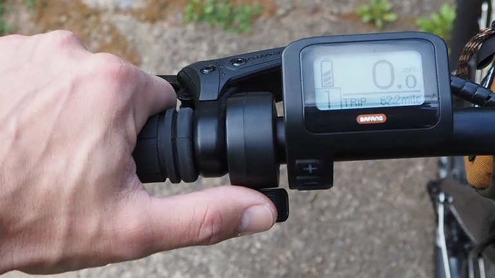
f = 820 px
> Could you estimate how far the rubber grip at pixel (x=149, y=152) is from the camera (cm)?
38.5 centimeters
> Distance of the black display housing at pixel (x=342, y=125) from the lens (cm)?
35.9 centimeters
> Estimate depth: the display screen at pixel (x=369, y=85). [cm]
36.0 centimeters
